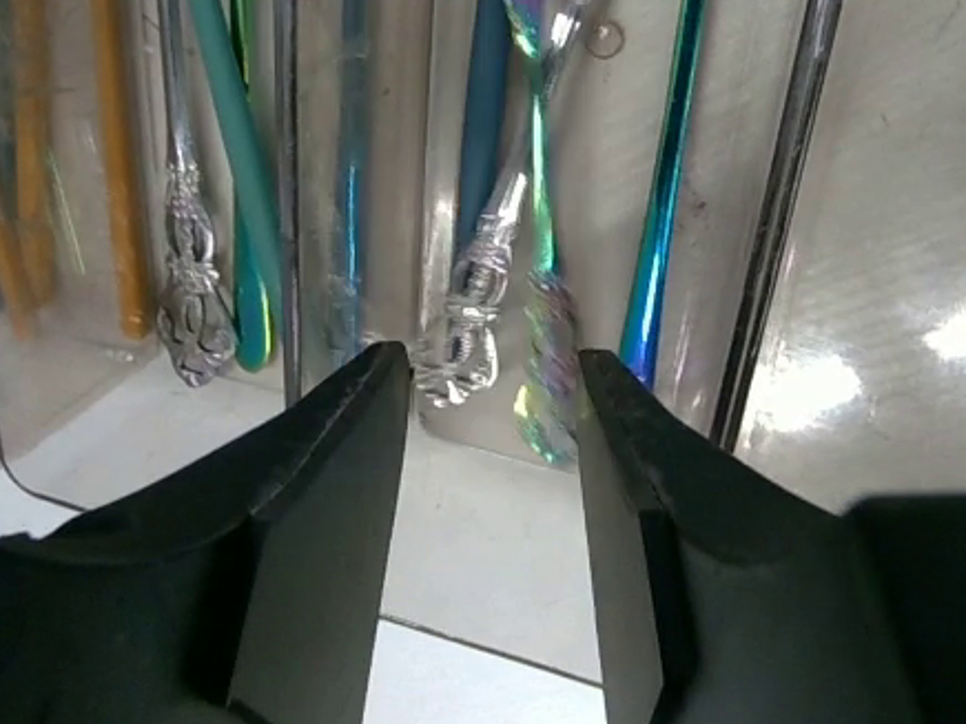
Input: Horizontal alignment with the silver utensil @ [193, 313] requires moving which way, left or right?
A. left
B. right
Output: A
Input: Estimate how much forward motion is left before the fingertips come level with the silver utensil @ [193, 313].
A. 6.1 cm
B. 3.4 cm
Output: A
